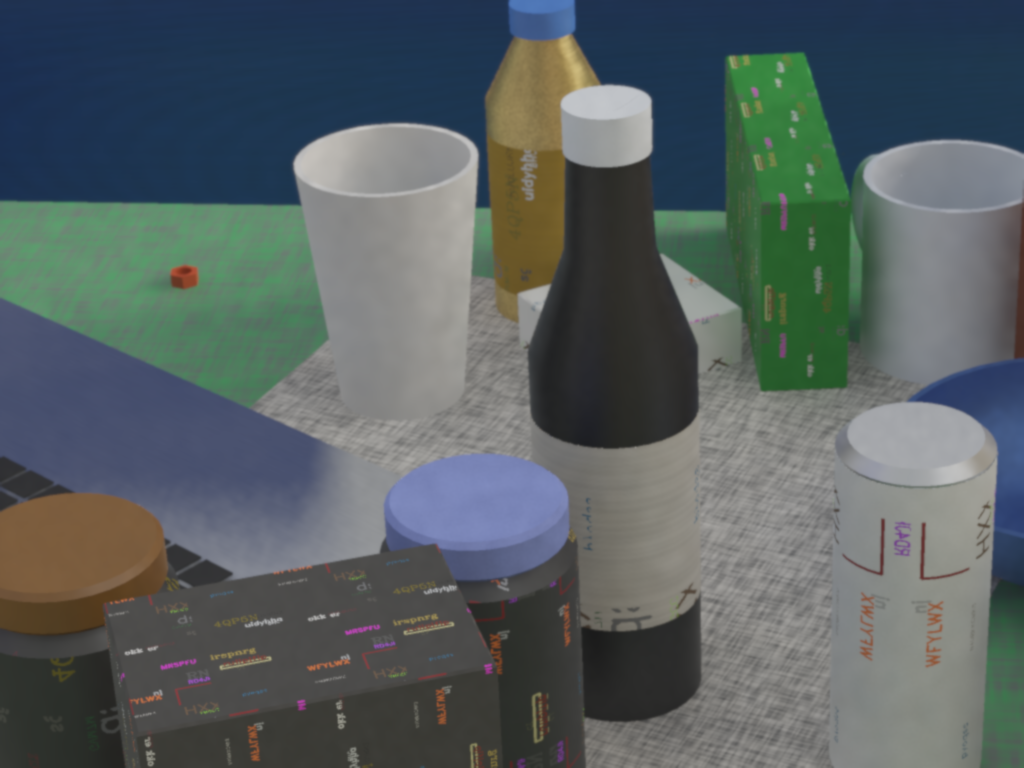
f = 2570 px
### depth from camera for the nut near column 184, row 277
A: 195.3 centimeters
B: 127.8 centimeters
C: 298.5 centimeters
D: 83.6 centimeters
B

### From this vantage point, how far off is the box near column 787, row 223?
A: 111.9 centimeters
B: 196.3 centimeters
A

### What's the spatial distance between the mug near column 938, row 256 and the box near column 787, row 223?
A: 6.9 centimeters
B: 4.0 centimeters
C: 2.3 centimeters
A

